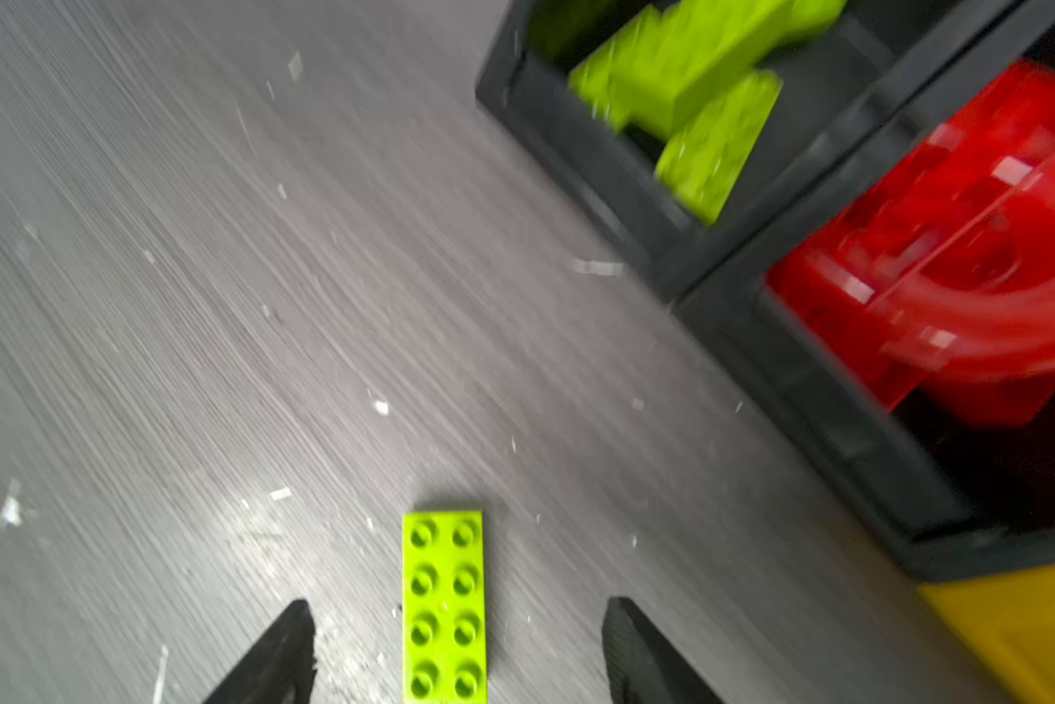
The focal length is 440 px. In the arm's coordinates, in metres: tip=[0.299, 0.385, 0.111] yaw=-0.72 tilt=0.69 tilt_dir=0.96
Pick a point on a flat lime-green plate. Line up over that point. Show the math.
Flat lime-green plate: at (443, 608)
Spot straight below the gripper: (478, 555)
Error right in the picture ≈ -0.012 m
Error up in the picture ≈ -0.018 m
Picture right, in the arm's axes = (cos(yaw), sin(yaw)) = (cos(-0.72), sin(-0.72)) = (0.752, -0.659)
Picture up, in the arm's axes = (-sin(yaw), cos(yaw)) = (0.659, 0.752)
Move = error right × picture right + error up × picture up = -0.012 × (0.752, -0.659) + (-0.018) × (0.659, 0.752) = (-0.021, -0.006) m
Goal = tip + move = (0.299, 0.385) + (-0.021, -0.006) = (0.278, 0.379) m
Length of the move = √((-0.021)² + (-0.006)²) = 0.022 m
Already lined up (within 0.02 m)? 0.022 ≥ 0.02, so no
